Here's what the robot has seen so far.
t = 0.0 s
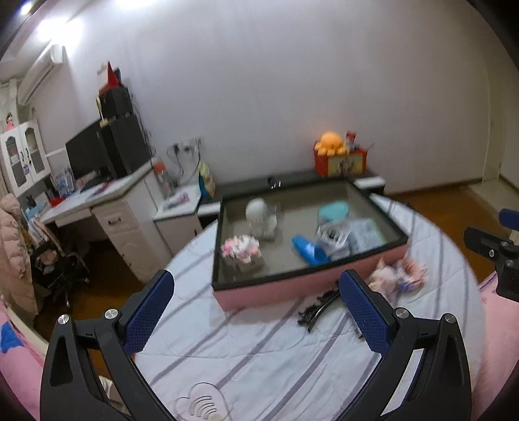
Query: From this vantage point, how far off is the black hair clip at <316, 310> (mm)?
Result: 215 mm.
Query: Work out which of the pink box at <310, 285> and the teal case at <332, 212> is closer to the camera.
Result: The pink box.
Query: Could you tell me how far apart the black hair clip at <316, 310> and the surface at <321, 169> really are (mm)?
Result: 1148 mm.
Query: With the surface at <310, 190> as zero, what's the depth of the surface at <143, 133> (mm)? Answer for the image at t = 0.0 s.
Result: 767 mm.
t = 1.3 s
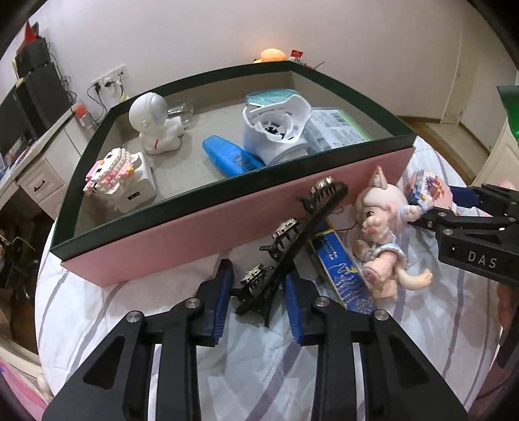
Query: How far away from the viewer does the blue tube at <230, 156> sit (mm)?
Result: 155 mm.
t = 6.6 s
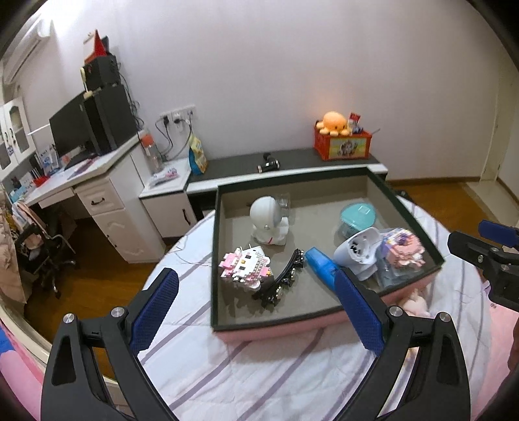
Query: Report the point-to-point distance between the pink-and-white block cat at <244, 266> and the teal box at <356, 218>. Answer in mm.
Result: 171 mm.
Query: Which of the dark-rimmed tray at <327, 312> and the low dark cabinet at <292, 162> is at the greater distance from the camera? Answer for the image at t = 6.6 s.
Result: The low dark cabinet.
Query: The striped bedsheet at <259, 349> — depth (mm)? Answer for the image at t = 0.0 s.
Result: 194 mm.
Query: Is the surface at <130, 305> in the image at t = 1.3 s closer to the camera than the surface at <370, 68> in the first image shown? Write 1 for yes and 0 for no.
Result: 1
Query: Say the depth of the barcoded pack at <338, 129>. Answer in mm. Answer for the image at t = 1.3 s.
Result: 148 mm.
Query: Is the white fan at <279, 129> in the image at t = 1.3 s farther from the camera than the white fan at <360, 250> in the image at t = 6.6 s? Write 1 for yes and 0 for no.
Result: 0
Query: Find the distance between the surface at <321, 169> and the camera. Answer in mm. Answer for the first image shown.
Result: 1227 mm.
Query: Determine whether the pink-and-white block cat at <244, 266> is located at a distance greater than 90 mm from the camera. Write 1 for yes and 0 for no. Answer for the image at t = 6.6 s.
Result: 1
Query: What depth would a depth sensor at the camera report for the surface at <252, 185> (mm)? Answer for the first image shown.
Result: 1312 mm.
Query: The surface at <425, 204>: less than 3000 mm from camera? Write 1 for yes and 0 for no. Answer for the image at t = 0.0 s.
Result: 1
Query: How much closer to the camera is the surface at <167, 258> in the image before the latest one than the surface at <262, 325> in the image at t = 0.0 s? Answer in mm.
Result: 108 mm.
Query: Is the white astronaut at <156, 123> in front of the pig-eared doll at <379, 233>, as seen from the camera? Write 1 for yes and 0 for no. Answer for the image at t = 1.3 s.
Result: 0
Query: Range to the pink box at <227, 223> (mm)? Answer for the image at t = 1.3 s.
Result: 109 mm.
